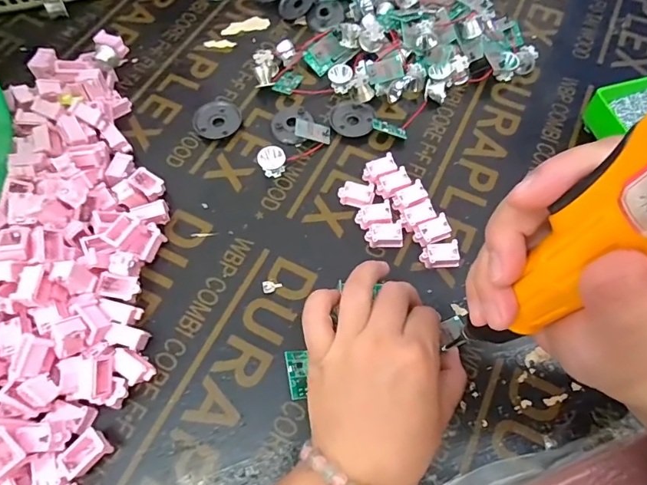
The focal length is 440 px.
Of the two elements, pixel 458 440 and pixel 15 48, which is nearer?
pixel 458 440

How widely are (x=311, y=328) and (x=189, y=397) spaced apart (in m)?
0.111

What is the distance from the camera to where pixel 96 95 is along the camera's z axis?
40.7cm

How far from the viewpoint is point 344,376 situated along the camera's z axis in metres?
0.252

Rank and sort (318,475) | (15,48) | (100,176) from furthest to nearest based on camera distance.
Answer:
(15,48)
(100,176)
(318,475)

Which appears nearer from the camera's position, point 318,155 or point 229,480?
point 229,480

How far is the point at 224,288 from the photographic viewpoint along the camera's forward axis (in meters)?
0.345

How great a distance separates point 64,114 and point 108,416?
250mm

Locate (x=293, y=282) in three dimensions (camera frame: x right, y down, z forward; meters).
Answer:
(-0.023, 0.031, 0.344)

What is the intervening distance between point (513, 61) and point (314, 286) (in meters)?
0.294

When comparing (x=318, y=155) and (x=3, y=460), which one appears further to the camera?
(x=318, y=155)

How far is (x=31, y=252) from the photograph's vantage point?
31.8 centimetres

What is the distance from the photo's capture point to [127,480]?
0.289 meters

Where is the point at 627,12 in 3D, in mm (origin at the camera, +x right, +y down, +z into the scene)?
(336, -254, 461)

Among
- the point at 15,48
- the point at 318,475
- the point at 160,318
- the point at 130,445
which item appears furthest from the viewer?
the point at 15,48

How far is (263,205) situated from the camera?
1.230 feet

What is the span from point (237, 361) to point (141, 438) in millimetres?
78

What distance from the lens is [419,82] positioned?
412mm

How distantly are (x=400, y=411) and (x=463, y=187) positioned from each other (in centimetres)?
21.5

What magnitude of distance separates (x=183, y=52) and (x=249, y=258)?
0.247 m

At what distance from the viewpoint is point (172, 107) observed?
424mm

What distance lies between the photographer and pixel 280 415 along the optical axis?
0.992 ft

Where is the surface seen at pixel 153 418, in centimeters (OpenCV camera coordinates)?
(-11.6, 12.1, 30.6)
